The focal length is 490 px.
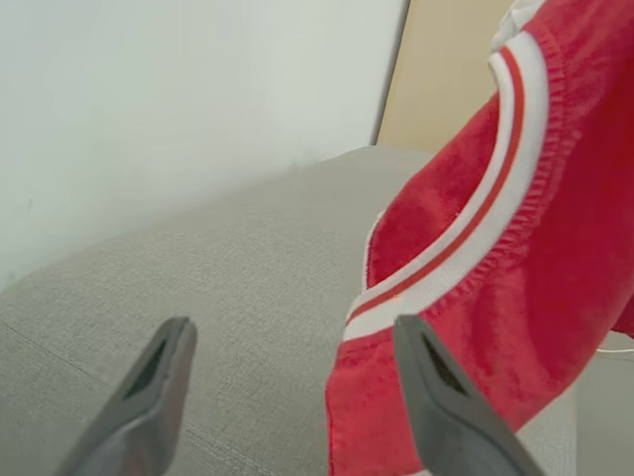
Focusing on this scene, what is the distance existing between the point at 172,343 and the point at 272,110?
991mm

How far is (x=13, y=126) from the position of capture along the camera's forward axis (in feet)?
1.769

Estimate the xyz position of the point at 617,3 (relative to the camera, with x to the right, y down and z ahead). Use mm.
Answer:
(96, -75, 168)

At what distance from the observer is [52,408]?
14.64 inches

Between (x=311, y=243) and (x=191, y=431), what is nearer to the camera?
(x=191, y=431)

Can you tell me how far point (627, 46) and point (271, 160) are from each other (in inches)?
38.20

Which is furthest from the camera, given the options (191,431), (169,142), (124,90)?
(169,142)

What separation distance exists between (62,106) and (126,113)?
0.107m

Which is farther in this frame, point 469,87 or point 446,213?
point 469,87

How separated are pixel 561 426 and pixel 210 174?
0.702 metres

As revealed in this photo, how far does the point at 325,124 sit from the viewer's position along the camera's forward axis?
1.312m

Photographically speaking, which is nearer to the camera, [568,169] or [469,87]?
[568,169]

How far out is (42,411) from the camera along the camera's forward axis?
0.374 meters

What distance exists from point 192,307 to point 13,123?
31.8 centimetres

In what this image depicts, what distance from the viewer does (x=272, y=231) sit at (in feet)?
1.940

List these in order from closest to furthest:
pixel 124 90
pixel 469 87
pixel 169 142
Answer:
pixel 124 90, pixel 169 142, pixel 469 87

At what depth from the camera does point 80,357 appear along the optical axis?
38.6 cm

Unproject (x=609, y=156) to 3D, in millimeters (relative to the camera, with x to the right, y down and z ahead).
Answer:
(100, -27, 176)

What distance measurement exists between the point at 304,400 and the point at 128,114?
51.4 centimetres

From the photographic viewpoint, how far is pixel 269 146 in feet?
3.546

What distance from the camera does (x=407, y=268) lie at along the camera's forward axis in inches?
7.67

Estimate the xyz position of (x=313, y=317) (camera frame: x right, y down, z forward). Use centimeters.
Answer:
(-0.4, 7.3, 44.3)

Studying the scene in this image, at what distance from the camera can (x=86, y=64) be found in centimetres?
60.6
